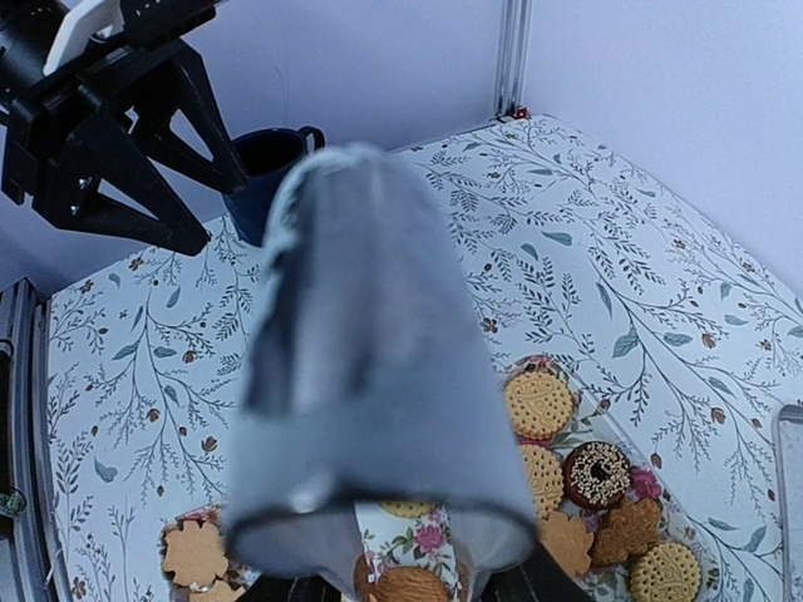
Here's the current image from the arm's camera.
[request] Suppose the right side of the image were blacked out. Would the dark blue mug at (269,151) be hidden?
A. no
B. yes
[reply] A
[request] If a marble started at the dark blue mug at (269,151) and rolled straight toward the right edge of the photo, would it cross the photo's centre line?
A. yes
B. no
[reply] A
